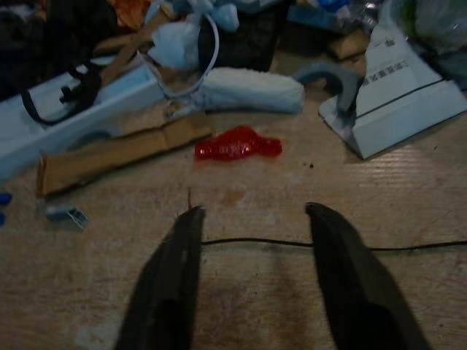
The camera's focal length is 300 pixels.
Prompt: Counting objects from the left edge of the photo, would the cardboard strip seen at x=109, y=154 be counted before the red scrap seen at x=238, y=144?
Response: Yes.

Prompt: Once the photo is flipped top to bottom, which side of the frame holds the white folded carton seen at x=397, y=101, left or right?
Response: Right.

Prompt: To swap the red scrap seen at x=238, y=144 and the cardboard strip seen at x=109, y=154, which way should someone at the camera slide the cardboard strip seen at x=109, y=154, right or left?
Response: Right.

